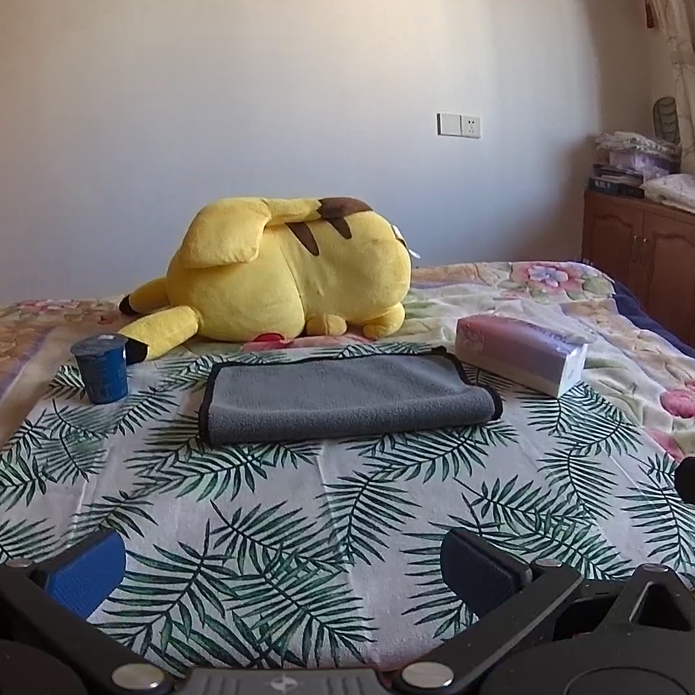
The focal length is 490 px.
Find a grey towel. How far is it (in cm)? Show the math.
Pixel: (341, 397)
Edges: (200, 407), (490, 387)
Span in pixels = sqrt((490 - 200)^2 + (407 - 387)^2) = 291 px
True span ≈ 28.3 cm
Distance from the camera = focal length * true span / span in pixels = 490 * 28.3 / 291 = 47.7 cm
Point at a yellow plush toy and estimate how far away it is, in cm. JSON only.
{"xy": [282, 279], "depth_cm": 70.5}
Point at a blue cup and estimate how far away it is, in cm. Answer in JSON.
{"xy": [102, 368], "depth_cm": 51.5}
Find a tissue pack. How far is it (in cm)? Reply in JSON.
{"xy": [519, 355], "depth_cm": 52.6}
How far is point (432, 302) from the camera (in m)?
0.862
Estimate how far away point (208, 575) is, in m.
0.308
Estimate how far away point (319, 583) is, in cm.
29.7
